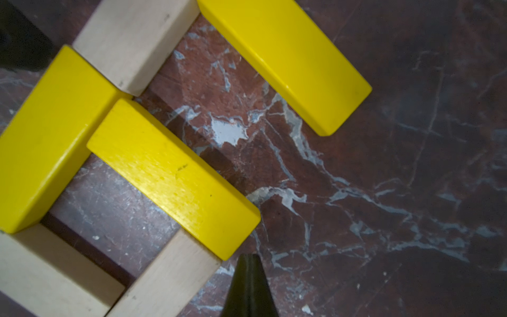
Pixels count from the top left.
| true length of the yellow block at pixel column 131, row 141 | 9.0 cm |
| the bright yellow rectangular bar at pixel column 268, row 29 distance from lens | 8.3 cm |
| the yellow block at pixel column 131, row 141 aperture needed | 3.1 cm |
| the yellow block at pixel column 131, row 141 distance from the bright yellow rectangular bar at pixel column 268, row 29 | 8.3 cm |
